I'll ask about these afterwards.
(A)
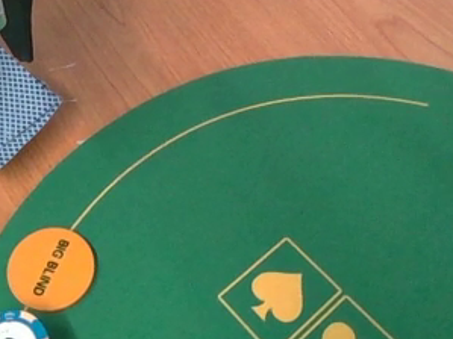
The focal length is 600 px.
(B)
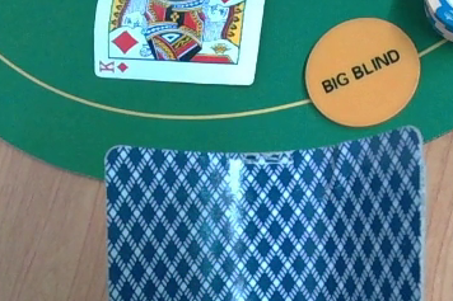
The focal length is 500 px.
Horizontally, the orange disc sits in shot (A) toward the left.
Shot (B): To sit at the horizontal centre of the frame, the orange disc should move left.
